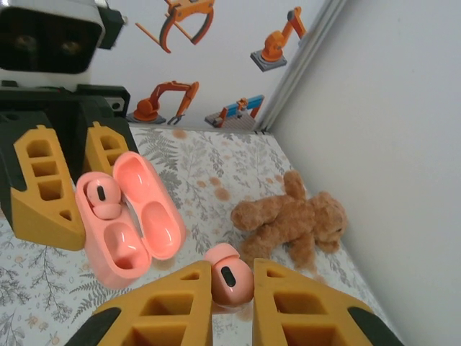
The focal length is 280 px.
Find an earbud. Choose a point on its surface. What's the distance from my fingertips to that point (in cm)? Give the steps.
Where the fingertips would meet: at (233, 275), depth: about 9.4 cm
Earbud: at (103, 190), depth: about 13.8 cm
Forward = object depth - fingertip depth = 13.8 - 9.4 = 4.4 cm
Right of the fingertips: about -6.3 cm
Down from the fingertips: about -2.5 cm
Straight-line distance = sqrt(forward^2 + right^2 + down^2) = sqrt(4.4^2 + (-6.3)^2 + (-2.5)^2) = 8.1 cm
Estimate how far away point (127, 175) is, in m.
0.152
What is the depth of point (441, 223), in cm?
55.3
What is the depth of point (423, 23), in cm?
58.4
